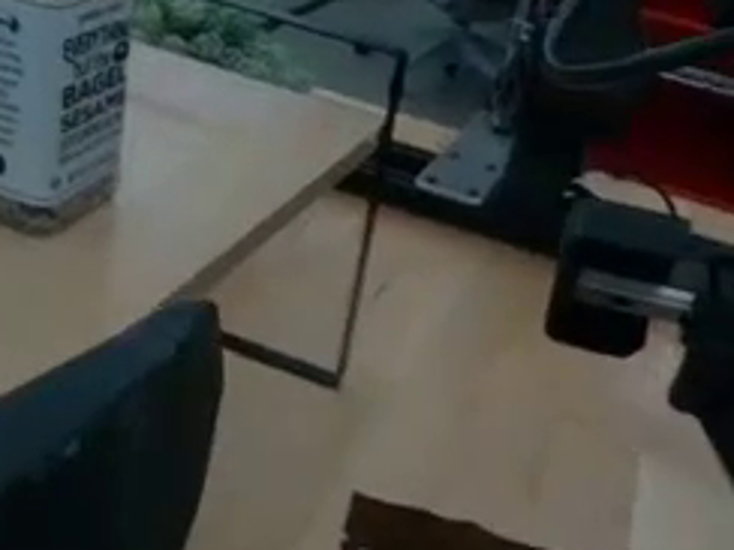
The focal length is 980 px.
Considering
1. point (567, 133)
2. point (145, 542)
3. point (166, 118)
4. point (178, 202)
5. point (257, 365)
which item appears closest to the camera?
point (145, 542)

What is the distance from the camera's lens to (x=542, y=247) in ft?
2.26

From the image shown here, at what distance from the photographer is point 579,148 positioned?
678 mm

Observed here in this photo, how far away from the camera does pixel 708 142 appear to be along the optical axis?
205.6 centimetres

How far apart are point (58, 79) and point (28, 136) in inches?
0.79

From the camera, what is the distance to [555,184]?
695mm

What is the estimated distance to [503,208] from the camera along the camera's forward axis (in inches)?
27.35

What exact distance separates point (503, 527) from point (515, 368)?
0.429 ft

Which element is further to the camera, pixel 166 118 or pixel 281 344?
pixel 281 344

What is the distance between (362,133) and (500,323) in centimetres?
21.0

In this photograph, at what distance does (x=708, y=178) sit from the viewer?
2083mm

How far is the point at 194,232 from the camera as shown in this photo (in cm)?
32.7

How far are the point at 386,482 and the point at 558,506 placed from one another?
82 mm

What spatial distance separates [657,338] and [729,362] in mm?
362

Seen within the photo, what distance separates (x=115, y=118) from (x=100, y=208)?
3.1cm

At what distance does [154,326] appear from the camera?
0.334 ft

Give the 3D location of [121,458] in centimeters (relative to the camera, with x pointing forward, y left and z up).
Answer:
(8.5, 2.0, -1.5)

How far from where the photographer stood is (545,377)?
1.822 feet

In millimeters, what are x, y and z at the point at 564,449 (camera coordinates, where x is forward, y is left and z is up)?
(501, -102, -88)

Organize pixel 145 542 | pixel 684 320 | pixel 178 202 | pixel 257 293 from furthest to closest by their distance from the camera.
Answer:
pixel 257 293
pixel 178 202
pixel 684 320
pixel 145 542

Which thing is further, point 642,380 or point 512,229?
point 512,229

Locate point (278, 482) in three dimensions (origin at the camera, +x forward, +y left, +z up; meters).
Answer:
(0.450, 0.038, -0.091)

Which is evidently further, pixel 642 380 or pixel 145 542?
pixel 642 380
